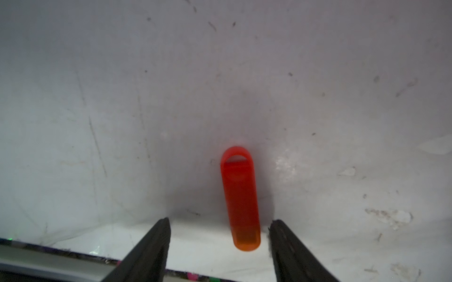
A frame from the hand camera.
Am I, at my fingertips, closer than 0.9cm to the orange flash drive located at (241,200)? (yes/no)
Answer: no
